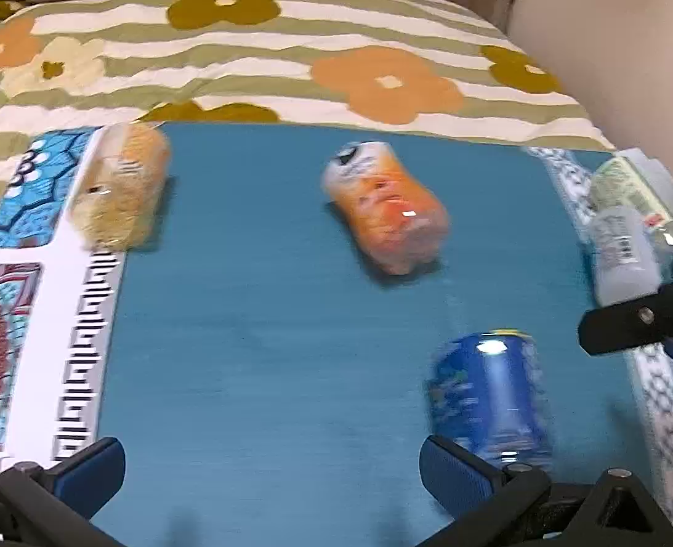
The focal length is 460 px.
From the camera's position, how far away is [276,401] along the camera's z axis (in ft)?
0.85

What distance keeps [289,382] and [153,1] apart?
1073 mm

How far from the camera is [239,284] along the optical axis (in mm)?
303

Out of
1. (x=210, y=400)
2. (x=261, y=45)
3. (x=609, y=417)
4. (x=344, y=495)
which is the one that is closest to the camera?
(x=344, y=495)

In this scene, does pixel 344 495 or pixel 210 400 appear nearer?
pixel 344 495

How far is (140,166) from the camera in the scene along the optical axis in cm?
28.6

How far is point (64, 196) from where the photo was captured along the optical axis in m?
0.33

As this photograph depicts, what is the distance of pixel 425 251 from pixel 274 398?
0.456ft

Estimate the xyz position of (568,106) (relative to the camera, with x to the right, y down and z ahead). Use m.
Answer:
(0.500, -0.365, 0.846)

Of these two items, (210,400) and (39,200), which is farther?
(39,200)

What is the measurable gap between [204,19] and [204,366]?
913 millimetres

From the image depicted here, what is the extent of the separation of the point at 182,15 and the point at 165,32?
75 mm

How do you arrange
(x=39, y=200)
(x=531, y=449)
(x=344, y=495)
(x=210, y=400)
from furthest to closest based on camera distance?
(x=39, y=200) → (x=210, y=400) → (x=344, y=495) → (x=531, y=449)

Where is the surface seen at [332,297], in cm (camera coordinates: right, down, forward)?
(-0.3, 1.6, 30.7)

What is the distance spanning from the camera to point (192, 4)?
36.31 inches

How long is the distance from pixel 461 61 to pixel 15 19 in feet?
3.72

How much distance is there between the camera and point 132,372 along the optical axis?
25.4cm

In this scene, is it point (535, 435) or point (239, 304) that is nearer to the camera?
point (535, 435)

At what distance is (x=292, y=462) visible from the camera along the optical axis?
0.24m

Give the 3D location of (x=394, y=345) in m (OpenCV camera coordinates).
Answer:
(0.038, 0.046, 0.293)

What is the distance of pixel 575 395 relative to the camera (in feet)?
0.96

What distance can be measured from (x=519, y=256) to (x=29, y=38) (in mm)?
1140

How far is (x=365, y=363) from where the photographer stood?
0.28 m
